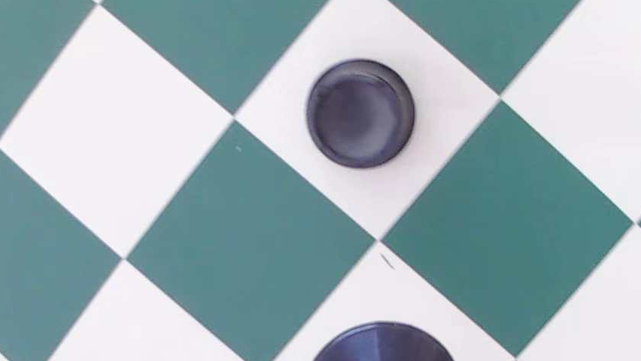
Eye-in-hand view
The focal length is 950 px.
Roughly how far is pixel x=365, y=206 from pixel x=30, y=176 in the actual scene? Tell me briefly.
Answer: A straight line from pixel x=365, y=206 to pixel x=30, y=176 would be 71mm long.
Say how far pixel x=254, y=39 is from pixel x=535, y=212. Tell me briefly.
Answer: The estimated distance from pixel x=535, y=212 to pixel x=254, y=39 is 65mm.
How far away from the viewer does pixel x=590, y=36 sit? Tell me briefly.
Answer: The range from the camera to pixel x=590, y=36 is 179mm.
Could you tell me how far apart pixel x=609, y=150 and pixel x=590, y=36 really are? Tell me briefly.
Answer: Taking depth into account, pixel x=609, y=150 and pixel x=590, y=36 are 23mm apart.
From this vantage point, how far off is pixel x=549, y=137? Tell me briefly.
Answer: In this image, the depth of pixel x=549, y=137 is roughly 182mm.
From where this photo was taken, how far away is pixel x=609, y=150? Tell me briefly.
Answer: Pixel x=609, y=150 sits 182mm from the camera.
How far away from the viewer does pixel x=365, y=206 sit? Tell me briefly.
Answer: Seen from the camera, pixel x=365, y=206 lies at a depth of 187mm.
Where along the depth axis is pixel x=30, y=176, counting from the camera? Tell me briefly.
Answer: From where the picture was taken, pixel x=30, y=176 is about 191mm away.
